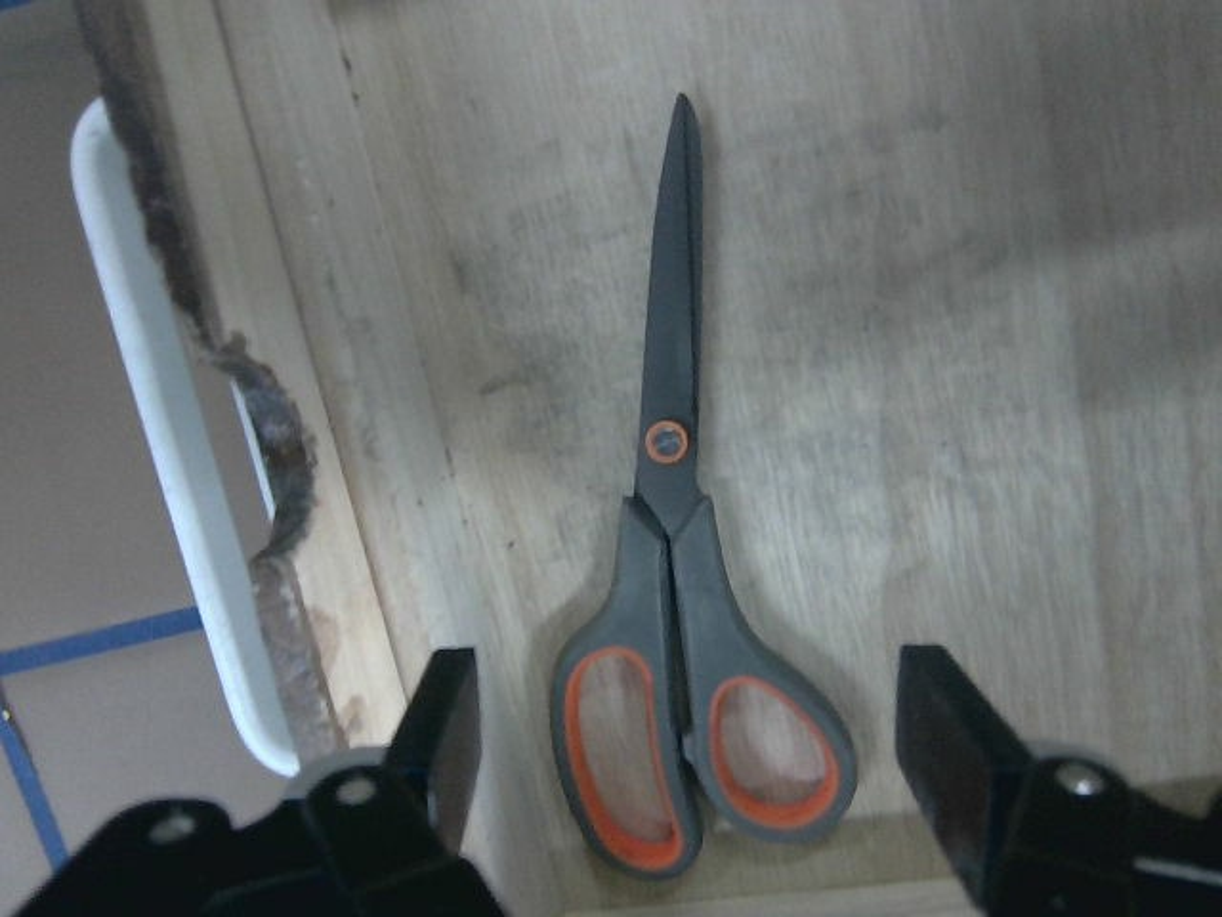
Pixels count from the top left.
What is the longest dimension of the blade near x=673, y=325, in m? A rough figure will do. Somewhere around 0.10m.
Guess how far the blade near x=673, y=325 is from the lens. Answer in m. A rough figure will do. 0.22m from the camera.
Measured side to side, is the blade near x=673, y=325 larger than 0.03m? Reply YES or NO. NO
